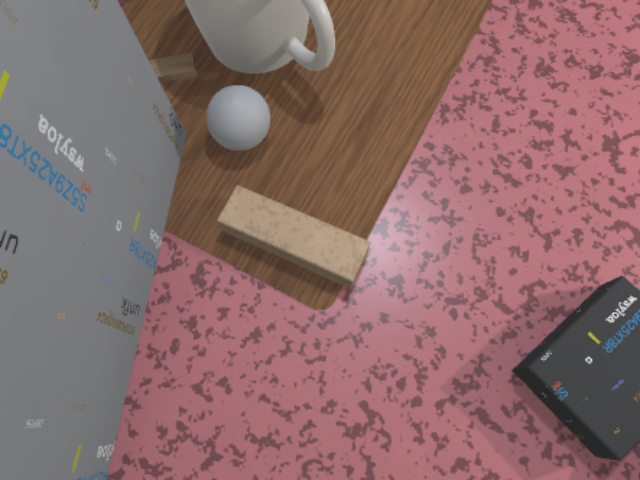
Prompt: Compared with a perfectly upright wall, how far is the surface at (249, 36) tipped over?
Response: 6 degrees

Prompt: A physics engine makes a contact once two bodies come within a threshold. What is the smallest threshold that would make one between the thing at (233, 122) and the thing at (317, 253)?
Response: 2.4 centimeters

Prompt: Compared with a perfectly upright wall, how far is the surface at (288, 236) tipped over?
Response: 90 degrees

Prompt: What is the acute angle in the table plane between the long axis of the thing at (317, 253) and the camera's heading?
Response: 62 degrees

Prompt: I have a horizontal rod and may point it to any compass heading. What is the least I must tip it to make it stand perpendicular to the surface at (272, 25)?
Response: 5 degrees

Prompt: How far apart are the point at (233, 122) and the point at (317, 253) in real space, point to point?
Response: 8.9 centimeters

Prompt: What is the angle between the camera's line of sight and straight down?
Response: 19 degrees

